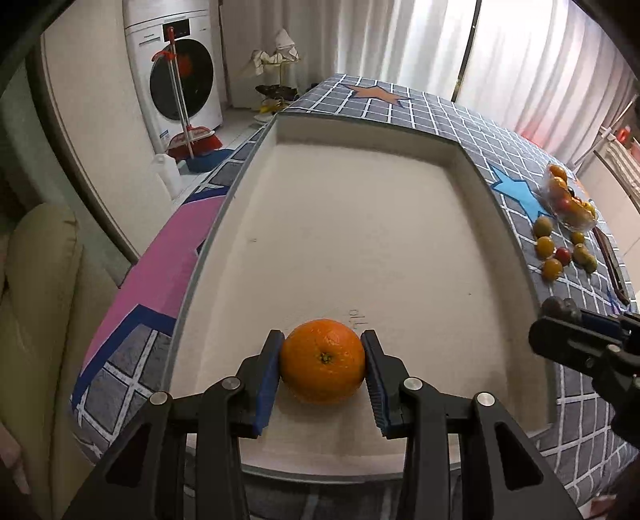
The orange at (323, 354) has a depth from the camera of 9.2 centimetres.
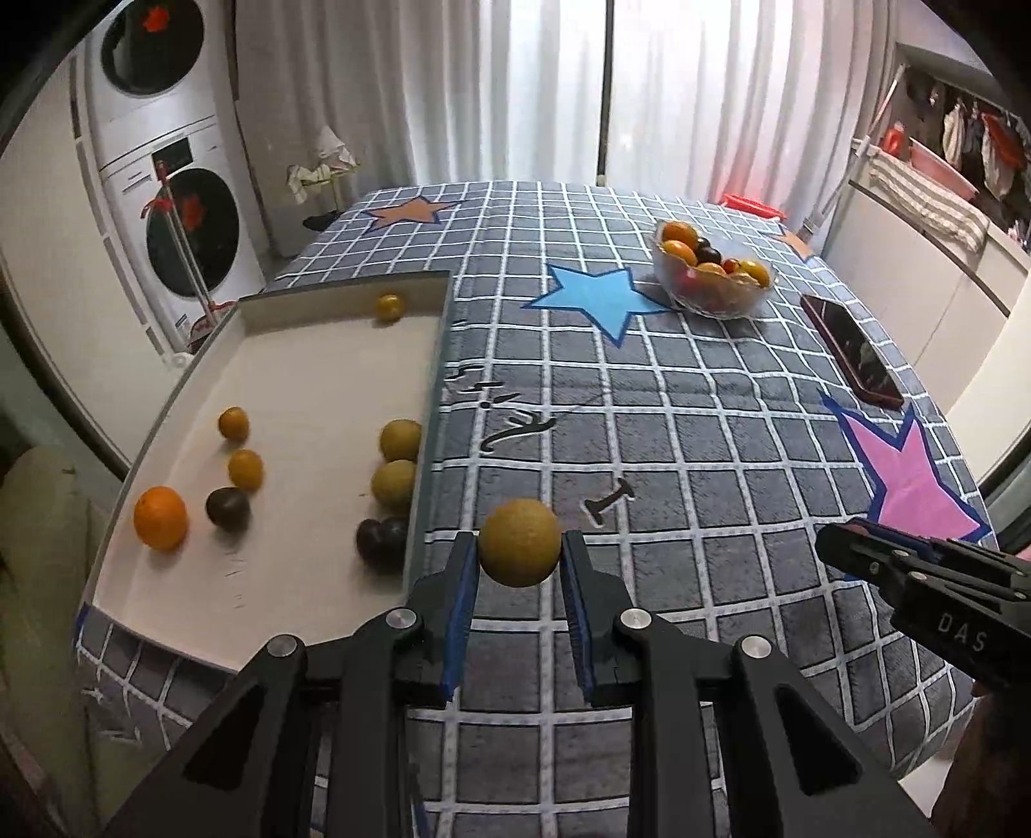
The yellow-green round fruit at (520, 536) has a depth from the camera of 10.8 centimetres.
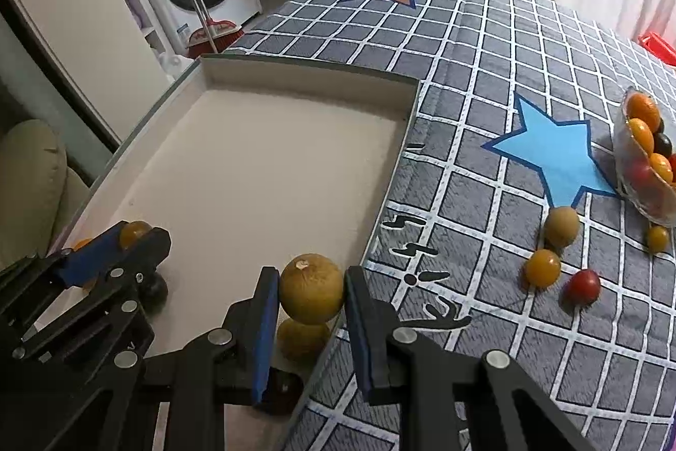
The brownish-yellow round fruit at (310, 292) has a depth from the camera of 10.5 centimetres.
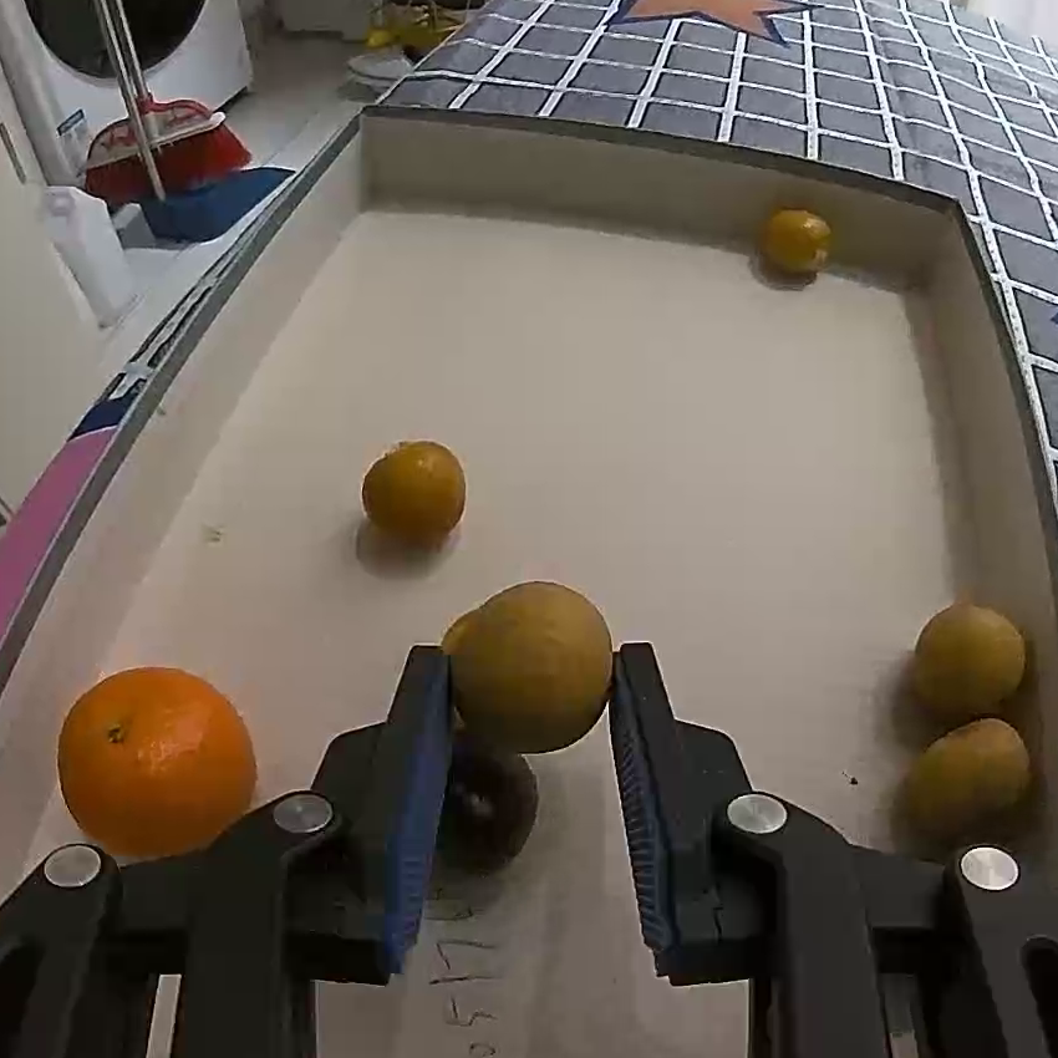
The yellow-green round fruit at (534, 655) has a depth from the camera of 10.7 centimetres.
